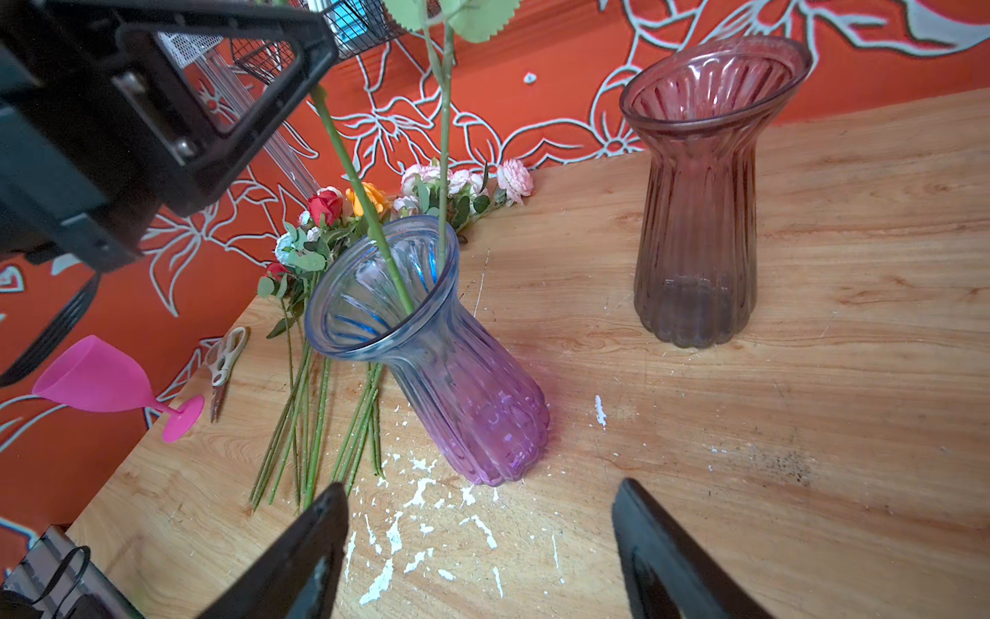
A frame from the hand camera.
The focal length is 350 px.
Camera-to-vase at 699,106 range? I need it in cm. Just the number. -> 25.0
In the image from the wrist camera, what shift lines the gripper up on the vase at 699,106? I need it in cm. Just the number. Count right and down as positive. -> [+15.3, -9.4]
